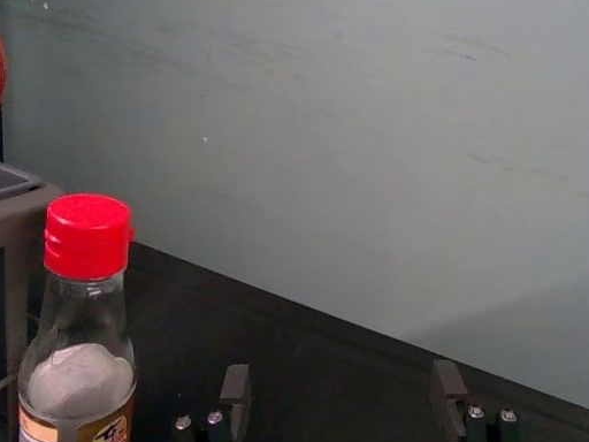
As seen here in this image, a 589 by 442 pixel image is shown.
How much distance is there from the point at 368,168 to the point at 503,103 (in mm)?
209

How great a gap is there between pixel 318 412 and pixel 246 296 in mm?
140

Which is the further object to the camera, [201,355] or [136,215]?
[136,215]

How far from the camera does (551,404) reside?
388 millimetres

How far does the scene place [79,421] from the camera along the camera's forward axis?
0.642 feet

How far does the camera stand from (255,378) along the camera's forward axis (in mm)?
352

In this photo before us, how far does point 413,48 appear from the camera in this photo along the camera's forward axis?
2.018ft

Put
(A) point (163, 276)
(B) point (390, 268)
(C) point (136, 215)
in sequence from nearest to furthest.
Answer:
1. (A) point (163, 276)
2. (B) point (390, 268)
3. (C) point (136, 215)

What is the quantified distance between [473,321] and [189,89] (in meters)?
0.59

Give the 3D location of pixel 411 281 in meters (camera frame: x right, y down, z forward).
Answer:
(0.191, 0.098, 0.736)

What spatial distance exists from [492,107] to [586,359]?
41.8 cm

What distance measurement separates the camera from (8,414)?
0.715 ft

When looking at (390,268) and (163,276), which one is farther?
(390,268)

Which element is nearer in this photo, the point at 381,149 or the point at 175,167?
the point at 381,149

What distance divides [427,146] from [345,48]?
0.605 ft

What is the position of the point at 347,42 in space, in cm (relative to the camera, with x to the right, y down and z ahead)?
(7.7, -25.6, 63.8)

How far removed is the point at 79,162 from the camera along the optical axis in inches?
33.37

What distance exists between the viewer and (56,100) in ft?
2.67

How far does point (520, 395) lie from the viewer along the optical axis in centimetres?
39.1

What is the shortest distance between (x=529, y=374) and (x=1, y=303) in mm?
761

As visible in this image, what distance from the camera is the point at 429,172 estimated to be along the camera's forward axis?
2.187 ft

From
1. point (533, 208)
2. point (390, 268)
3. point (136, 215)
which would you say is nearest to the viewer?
point (533, 208)

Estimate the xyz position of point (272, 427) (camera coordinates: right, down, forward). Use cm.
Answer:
(-1.5, 14.3, 31.6)
